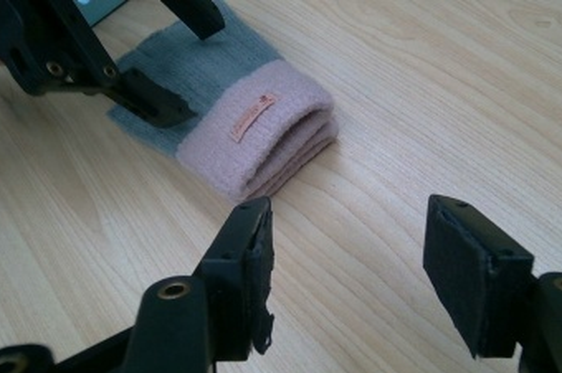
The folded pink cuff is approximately 8 cm in width.
